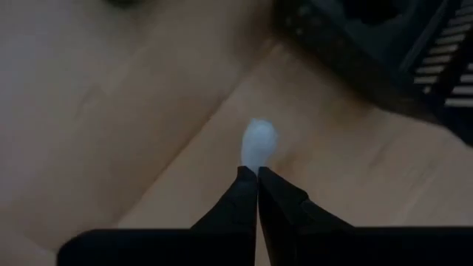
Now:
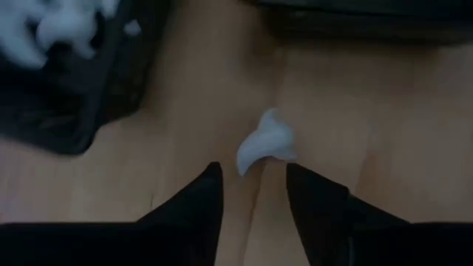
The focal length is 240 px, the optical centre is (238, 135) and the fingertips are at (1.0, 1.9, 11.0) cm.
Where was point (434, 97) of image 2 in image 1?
[352, 137]
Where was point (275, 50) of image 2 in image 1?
[266, 39]
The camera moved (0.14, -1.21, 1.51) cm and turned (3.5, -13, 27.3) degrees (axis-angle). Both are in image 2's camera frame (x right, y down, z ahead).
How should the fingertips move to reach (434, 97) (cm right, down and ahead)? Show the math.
In image 1: (352, 137)
Lens distortion: small
Without the rotation = (352, 137) rotated by (-3.5, 13, -27.3) degrees = (415, 79)
Disparity in x = 415 - 434 = -19 px
Pixels from centre = 415 - 238 = 177 px
Depth = (focal length · move right - pixels from centre · move ahead) / disparity = (240 · 0.14 - 177 · 1.51) / (-19) = (33.6 - 267.27) / (-19) = -233.67 / (-19) = 12.3 cm
Right of the camera ≈ 10.2 cm
Down from the camera ≈ -1.9 cm
From the fingertips = (right, down, depth) - fingertips = (10.2, -1.9, 12.3) - (1.0, 1.9, 11.0) = (9.2, -3.8, 1.3) cm
If I closed now, would that point be between the fingertips? no
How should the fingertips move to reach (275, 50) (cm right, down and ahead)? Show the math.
In image 1: (266, 39)
Lens distortion: small, but the point shifts too little to triangulate reliably
Estimated depth ≈ 11.8 cm
Right of the camera = (x - centre x) · depth / focal length = (275 - 238) · 11.8 / 240 = 1.8 cm
Down from the camera = (y - centre y) · depth / focal length = (50 - 135) · 11.8 / 240 = -4.2 cm
From the fingertips = (right, down, depth) - fingertips = (1.8, -4.2, 11.8) - (1.0, 1.9, 11.0) = (0.8, -6.1, 0.8) cm
If I closed now, would that point be between the fingertips? no
